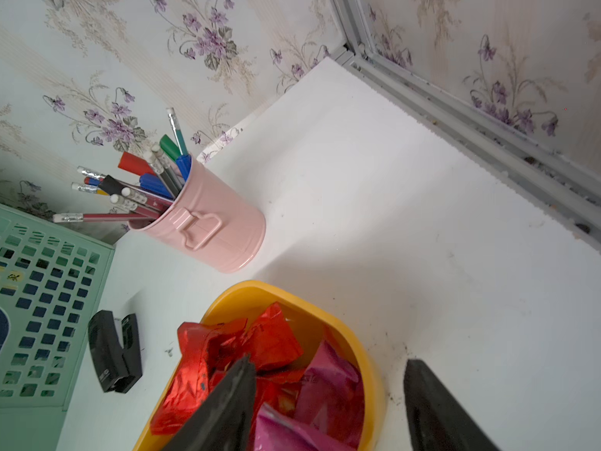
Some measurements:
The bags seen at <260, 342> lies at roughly 21.2 centimetres from the camera.
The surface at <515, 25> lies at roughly 20.8 centimetres from the camera.
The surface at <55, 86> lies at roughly 41.4 centimetres from the camera.
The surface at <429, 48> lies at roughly 32.7 centimetres from the camera.
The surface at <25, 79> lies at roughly 40.1 centimetres from the camera.
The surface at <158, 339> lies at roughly 35.2 centimetres from the camera.
